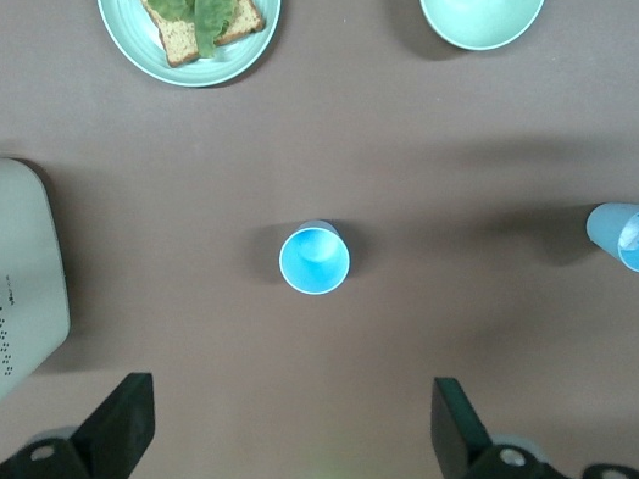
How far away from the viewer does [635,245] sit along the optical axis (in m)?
0.570

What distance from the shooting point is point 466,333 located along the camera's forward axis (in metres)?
0.641

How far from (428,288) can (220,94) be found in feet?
1.175

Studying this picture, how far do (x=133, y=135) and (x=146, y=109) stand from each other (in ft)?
0.120

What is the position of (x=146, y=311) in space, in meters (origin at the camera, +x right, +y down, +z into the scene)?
(-0.227, 0.094, 0.625)

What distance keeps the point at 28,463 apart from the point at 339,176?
1.645ft

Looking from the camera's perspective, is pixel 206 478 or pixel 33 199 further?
pixel 206 478

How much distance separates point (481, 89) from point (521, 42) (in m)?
0.070

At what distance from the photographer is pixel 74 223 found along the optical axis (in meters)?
0.591

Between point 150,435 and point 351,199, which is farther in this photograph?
point 351,199

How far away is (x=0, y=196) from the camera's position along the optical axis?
1.595 ft

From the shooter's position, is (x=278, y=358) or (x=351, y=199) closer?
(x=351, y=199)

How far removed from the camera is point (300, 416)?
26.40 inches

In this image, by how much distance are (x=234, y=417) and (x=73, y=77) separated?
1.596 ft

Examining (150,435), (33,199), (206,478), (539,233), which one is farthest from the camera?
(206,478)

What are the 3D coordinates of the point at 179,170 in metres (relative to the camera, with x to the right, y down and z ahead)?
(-0.171, -0.085, 0.576)

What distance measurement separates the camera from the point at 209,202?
0.588m

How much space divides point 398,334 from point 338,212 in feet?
0.614

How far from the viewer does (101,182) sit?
578 millimetres

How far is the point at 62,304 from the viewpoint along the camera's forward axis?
1.923ft

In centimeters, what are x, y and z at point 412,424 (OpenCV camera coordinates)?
(13.3, 26.3, 67.7)

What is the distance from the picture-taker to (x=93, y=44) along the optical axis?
0.536 m

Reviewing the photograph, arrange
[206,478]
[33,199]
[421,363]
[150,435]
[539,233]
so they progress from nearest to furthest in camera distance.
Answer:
[150,435] → [33,199] → [539,233] → [421,363] → [206,478]
